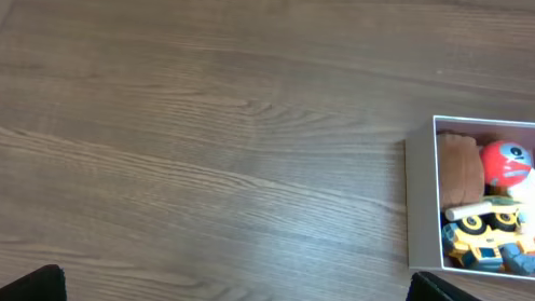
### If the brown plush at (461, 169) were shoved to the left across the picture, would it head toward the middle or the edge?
the middle

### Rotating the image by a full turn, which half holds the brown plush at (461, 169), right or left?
right

